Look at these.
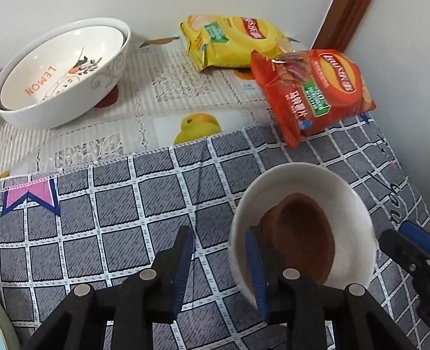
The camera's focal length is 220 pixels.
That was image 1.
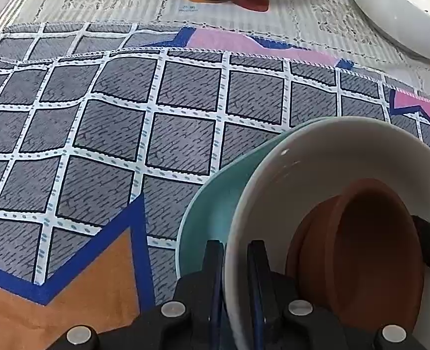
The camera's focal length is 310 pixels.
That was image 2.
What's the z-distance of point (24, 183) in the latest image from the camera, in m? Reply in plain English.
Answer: Maybe 0.145 m.
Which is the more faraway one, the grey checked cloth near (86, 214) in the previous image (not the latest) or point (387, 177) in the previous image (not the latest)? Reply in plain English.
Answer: Point (387, 177) in the previous image (not the latest), by depth.
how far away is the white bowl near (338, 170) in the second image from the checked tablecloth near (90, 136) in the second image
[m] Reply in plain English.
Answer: Approximately 0.130 m.
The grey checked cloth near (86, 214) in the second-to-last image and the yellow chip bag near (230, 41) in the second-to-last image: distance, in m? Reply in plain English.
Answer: Looks like 0.264 m.
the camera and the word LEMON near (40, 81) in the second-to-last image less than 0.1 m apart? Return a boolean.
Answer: False
